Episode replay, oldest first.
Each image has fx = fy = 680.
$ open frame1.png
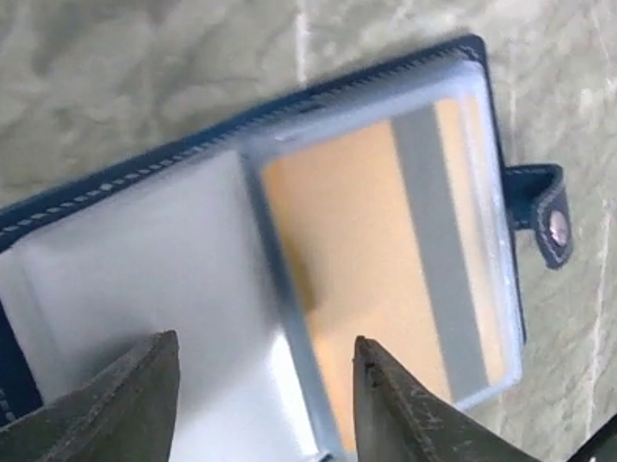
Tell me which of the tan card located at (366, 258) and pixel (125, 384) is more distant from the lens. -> tan card located at (366, 258)
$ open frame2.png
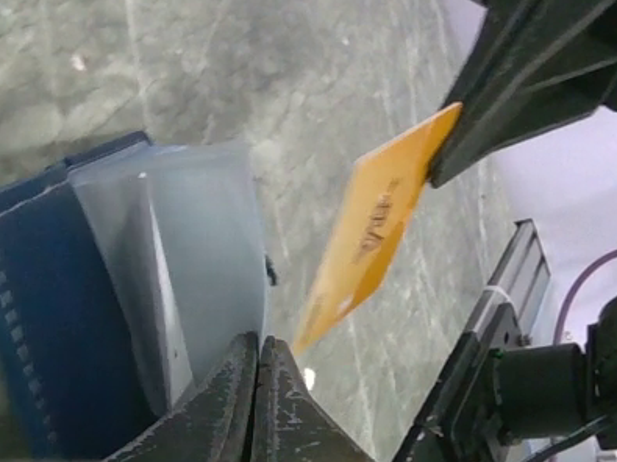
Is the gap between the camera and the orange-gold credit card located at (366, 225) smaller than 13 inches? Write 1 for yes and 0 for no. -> 1
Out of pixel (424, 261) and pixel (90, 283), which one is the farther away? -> pixel (424, 261)
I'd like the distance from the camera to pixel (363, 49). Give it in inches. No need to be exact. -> 17
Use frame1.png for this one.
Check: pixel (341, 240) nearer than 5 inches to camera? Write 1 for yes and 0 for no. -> 0
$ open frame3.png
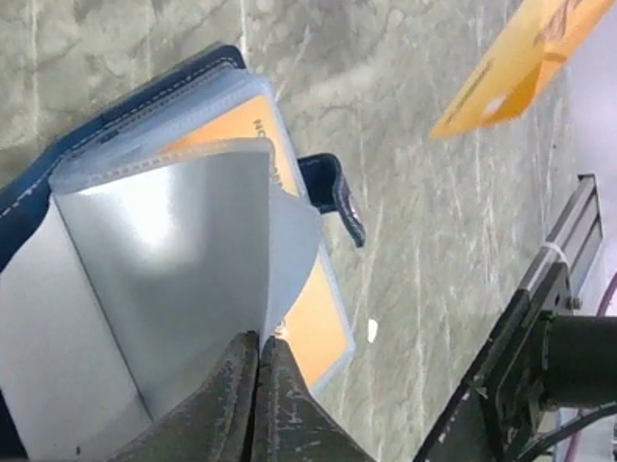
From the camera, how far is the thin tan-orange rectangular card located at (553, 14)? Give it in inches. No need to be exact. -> 8
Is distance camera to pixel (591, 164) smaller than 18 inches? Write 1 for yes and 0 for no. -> 0
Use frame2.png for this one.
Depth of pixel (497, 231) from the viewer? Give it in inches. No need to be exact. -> 24
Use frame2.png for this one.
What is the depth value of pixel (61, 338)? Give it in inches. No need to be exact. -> 6
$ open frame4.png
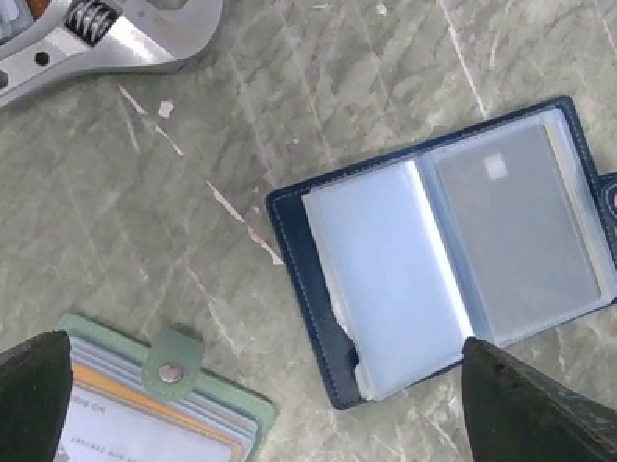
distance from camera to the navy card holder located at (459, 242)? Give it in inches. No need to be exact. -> 12
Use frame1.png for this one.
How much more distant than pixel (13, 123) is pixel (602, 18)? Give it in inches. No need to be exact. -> 3
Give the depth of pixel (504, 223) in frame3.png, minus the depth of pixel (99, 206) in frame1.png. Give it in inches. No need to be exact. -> 12
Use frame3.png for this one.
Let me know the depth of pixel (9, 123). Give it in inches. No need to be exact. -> 6
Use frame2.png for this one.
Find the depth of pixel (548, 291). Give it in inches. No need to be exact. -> 28
